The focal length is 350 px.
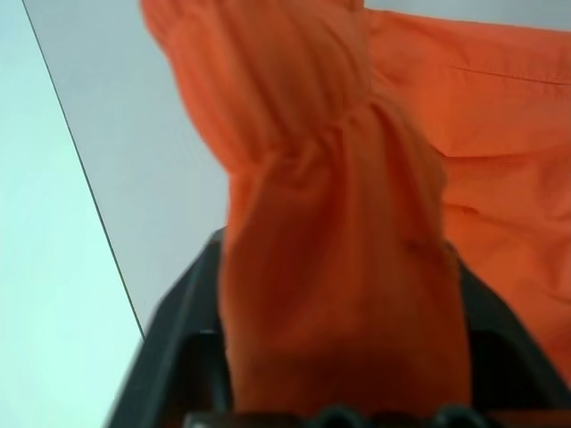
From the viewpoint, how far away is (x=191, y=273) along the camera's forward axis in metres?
0.073

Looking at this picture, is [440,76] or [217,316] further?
[440,76]

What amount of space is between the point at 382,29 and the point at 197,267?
208 mm

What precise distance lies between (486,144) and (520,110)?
25mm

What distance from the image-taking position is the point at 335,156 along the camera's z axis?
2.52 inches

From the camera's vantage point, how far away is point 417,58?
0.214m

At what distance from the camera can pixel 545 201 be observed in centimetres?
18.7

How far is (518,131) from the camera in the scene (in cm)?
19.3

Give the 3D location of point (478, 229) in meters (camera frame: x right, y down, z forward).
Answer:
(0.109, 0.009, 0.199)

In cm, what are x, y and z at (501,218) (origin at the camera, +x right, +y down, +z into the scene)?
(11.9, 0.3, 19.4)

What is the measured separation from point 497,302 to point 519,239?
14.8 centimetres

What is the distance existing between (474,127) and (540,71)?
0.042 metres

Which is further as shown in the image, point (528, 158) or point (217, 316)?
point (528, 158)

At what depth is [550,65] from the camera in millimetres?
188

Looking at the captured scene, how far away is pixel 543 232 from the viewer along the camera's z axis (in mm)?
186

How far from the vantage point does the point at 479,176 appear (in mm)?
199

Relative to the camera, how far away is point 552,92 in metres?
0.188

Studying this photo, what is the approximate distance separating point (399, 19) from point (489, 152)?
0.322 feet

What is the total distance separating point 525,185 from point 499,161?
19mm

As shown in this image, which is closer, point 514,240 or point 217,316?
point 217,316

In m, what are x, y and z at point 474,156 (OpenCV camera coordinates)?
(0.107, -0.033, 0.201)
